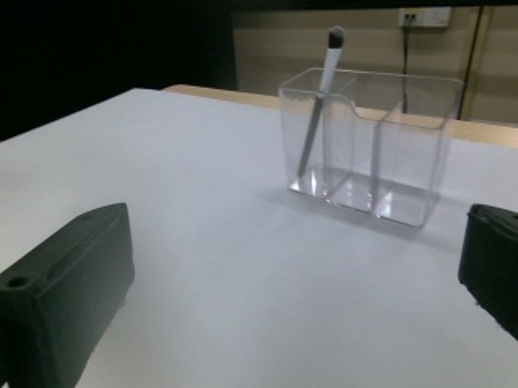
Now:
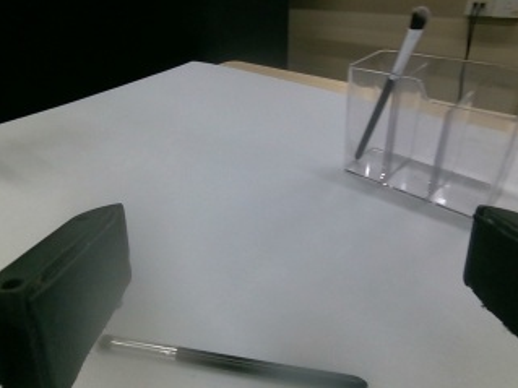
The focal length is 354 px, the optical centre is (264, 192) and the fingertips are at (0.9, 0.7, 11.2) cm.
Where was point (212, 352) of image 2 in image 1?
out of view
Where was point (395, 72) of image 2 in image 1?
[322, 90]
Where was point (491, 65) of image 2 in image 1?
[413, 76]
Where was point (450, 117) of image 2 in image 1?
[379, 130]
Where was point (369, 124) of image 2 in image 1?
[306, 142]
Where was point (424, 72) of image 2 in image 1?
[354, 86]
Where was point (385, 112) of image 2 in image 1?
[320, 129]
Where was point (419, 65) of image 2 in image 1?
[347, 81]
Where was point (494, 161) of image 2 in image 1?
[426, 168]
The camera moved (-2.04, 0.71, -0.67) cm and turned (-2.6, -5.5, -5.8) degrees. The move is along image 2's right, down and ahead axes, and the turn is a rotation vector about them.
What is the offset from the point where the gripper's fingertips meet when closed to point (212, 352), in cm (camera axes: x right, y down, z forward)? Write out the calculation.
Match in image 1: out of view, so can't triangulate
Depth by eye ≈ 19.8 cm
Right of the camera = (x − centre x) × depth ÷ focal length = (212 − 264) × 19.8 ÷ 354 = -2.9 cm
Down from the camera = (y − centre y) × depth ÷ focal length = (352 − 192) × 19.8 ÷ 354 = 8.9 cm
From the fingertips = (right, down, depth) − fingertips = (-2.9, 8.9, 19.8) − (0.9, 0.7, 11.2) = (-3.8, 8.2, 8.6) cm
If I closed now, would that point be between the fingertips? no
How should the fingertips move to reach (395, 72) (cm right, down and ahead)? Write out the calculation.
Match in image 1: (322, 90)
Lens distortion: small
With the camera's turn undone = (322, 90) rotated by (2.6, 5.5, 5.8) degrees = (370, 78)
Parallax in x = 370 − 395 = -25 px
Pixels from centre = 370 − 264 = 106 px
Depth = (focal length × move right − pixels from centre × move ahead) ÷ parallax = (354 × (-2.04) − 106 × (-0.67)) ÷ (-25) = (-722.16 − (-71.02)) ÷ (-25) = -651.14 ÷ (-25) = 26.0 cm
Right of the camera = (x − centre x) × depth ÷ focal length = (395 − 264) × 26.0 ÷ 354 = 9.6 cm
Down from the camera = (y − centre y) × depth ÷ focal length = (72 − 192) × 26.0 ÷ 354 = -8.8 cm
From the fingertips = (right, down, depth) − fingertips = (9.6, -8.8, 26.0) − (0.9, 0.7, 11.2) = (8.7, -9.5, 14.8) cm
If I closed now, would that point be between the fingertips? no
